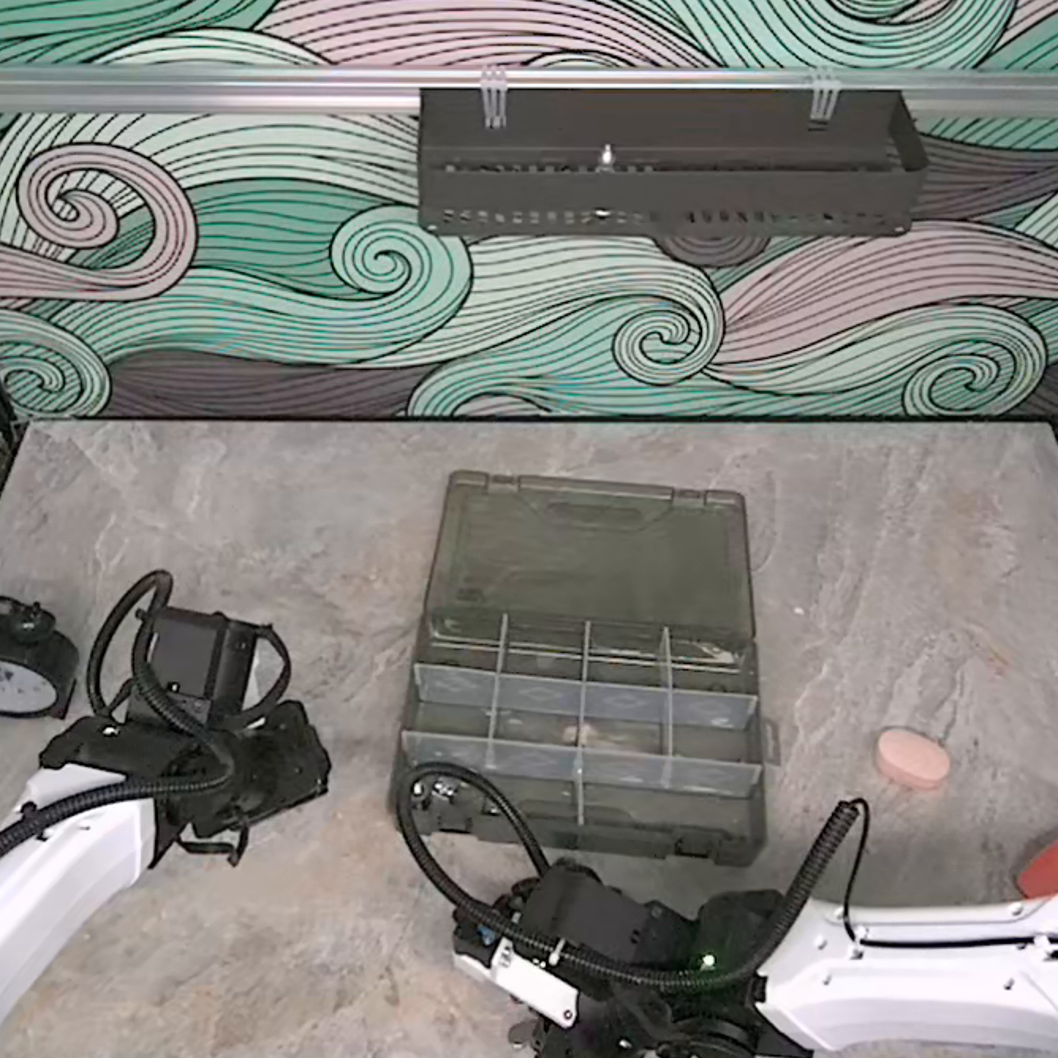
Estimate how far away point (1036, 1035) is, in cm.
49.2
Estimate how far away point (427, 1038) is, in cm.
83.9
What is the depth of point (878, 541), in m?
1.135
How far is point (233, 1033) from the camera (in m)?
0.842
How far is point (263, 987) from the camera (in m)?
0.858
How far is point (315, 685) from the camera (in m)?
1.029
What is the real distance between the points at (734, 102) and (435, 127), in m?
0.251
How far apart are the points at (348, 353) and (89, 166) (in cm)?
31.1
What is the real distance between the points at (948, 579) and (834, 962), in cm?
64.2
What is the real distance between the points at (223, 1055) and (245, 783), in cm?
23.8
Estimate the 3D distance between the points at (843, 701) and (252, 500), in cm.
60.6
